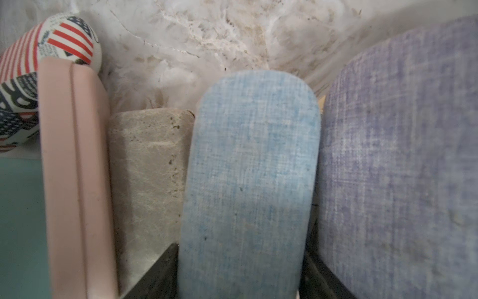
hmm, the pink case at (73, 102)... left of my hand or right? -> Left.
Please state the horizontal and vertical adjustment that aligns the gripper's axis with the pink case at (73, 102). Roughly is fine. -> Left: 0.10 m / up: 0.07 m.
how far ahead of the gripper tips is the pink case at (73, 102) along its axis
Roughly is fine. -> 0.04 m.
